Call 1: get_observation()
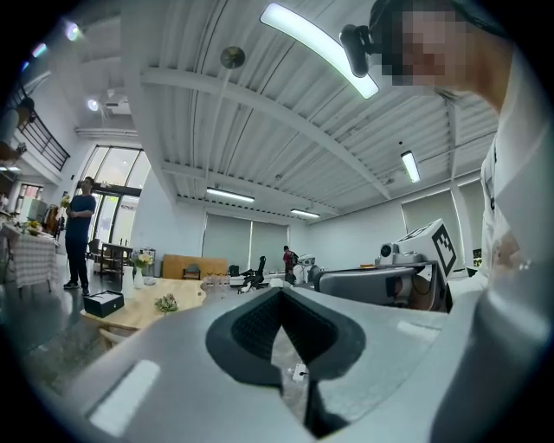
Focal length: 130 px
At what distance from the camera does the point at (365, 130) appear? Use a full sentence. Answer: The distance between the lens and the point at (365, 130) is 1.5 meters.
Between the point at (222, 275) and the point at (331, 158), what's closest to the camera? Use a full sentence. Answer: Of the point at (331, 158) and the point at (222, 275), the one nearer the lens is the point at (331, 158).
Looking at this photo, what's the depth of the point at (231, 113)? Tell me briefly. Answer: The depth of the point at (231, 113) is 1.4 meters.
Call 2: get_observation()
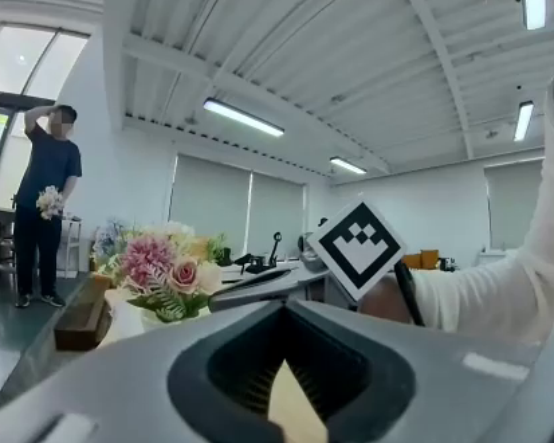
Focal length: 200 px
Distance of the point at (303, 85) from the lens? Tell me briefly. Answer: The scene depth at the point at (303, 85) is 2.1 meters.
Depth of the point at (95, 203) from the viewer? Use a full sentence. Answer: The point at (95, 203) appears at a camera distance of 2.6 meters.
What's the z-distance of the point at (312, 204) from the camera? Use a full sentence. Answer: The distance from the camera to the point at (312, 204) is 5.3 meters.
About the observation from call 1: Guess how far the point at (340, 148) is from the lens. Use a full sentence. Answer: Relative to the camera, the point at (340, 148) sits at a depth of 1.9 meters.
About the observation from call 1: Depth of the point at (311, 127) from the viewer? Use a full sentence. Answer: The z-distance from the camera to the point at (311, 127) is 1.5 meters.
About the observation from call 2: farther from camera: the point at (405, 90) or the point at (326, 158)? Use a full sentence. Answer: Looking at the point at (405, 90) and the point at (326, 158), the one further back is the point at (326, 158).
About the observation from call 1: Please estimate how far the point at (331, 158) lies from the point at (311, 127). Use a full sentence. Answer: The distance of the point at (331, 158) from the point at (311, 127) is about 0.9 meters.
